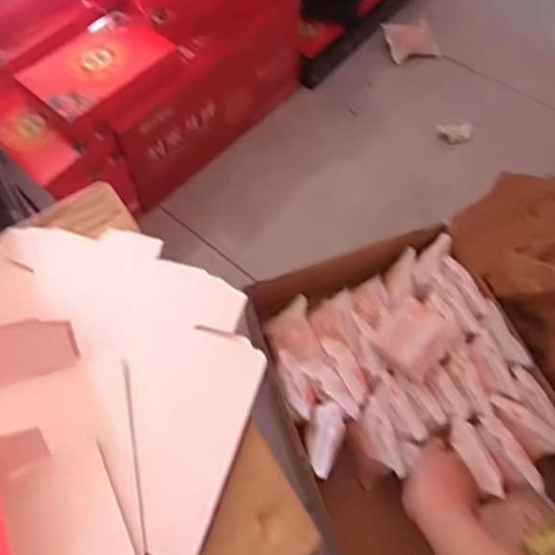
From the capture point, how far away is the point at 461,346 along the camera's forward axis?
777 mm

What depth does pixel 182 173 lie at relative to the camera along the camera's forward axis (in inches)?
38.72

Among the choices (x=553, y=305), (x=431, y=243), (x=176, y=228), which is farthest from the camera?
(x=176, y=228)

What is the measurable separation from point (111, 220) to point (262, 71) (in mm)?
633

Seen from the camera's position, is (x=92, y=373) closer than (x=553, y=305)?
Yes

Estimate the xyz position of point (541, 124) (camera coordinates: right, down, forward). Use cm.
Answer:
(46.2, -27.1, 103.6)

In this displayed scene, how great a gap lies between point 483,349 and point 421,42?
0.65 meters

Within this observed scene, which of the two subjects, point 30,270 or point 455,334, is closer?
point 30,270

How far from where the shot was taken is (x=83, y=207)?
463mm

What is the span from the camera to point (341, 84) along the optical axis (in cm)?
109.9

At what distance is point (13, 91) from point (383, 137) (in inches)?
25.96

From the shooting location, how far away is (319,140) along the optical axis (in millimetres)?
1111

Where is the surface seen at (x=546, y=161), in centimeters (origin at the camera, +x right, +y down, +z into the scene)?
(47.0, -20.6, 104.4)

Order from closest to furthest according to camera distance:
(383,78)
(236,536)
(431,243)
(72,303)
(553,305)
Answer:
(236,536), (72,303), (553,305), (431,243), (383,78)

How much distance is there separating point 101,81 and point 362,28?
572mm

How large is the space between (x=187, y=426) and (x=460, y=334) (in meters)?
0.49

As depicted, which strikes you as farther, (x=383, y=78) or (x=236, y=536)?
(x=383, y=78)

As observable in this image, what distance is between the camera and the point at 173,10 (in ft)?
2.75

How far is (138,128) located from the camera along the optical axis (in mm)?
838

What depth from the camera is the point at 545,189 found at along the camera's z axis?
2.768 ft

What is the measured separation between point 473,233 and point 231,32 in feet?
1.61

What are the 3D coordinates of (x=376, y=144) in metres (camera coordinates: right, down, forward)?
(0.188, -0.257, 1.126)

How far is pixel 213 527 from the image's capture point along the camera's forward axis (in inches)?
14.23
